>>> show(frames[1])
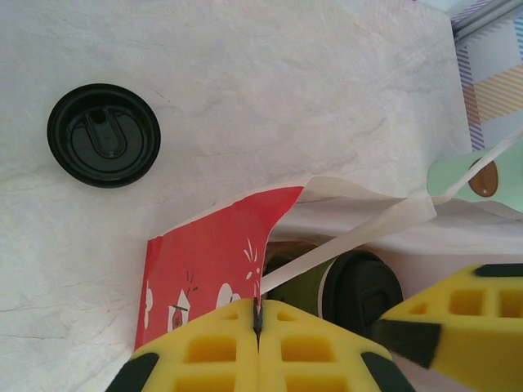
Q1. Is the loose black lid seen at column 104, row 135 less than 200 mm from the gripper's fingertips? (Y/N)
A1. N

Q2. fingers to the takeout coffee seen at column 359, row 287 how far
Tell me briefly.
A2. I'd put it at 177 mm.

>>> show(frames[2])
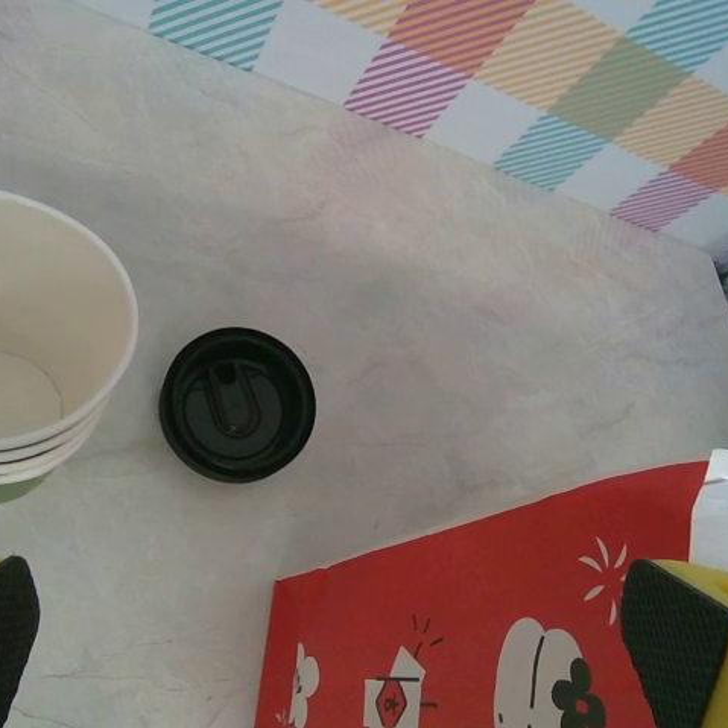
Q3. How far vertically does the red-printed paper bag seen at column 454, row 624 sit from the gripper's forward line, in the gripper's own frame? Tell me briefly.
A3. 98 mm down.

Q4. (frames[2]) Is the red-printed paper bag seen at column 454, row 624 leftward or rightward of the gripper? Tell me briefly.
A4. Pretty sure it's right.

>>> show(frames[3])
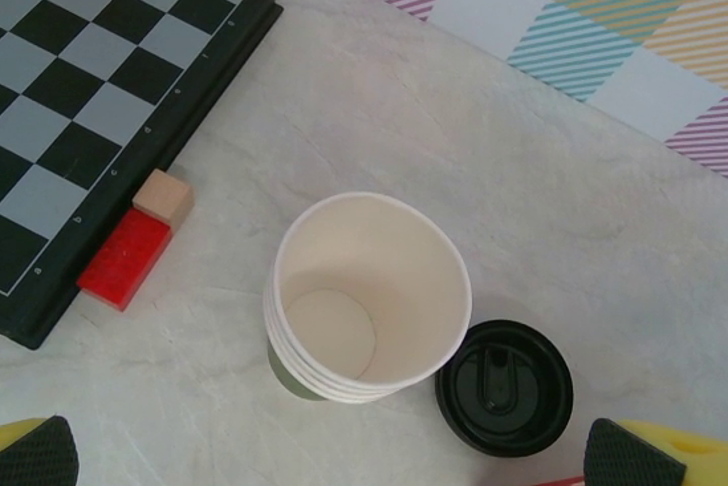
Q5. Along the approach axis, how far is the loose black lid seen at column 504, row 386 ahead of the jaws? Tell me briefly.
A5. 217 mm from the fingertips.

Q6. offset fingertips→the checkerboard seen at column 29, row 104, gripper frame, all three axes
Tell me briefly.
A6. That's 202 mm left, 8 mm up and 292 mm forward.

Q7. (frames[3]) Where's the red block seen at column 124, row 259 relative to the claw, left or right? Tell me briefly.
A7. Hmm, left.

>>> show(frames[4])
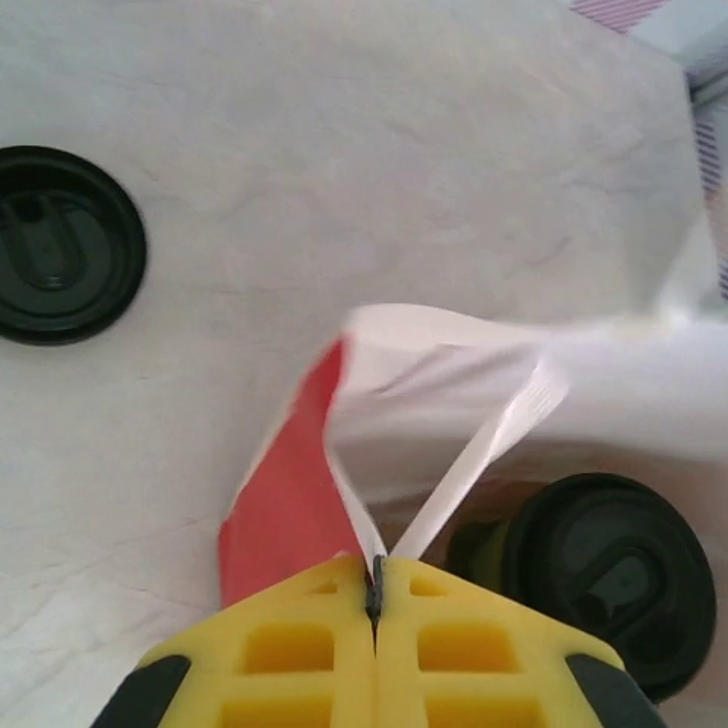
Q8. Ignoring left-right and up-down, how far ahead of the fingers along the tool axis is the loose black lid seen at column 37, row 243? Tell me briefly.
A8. 210 mm more.

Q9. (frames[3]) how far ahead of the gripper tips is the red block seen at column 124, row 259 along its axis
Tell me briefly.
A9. Estimated 241 mm.

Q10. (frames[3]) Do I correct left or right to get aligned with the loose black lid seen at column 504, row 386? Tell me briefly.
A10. That's right.

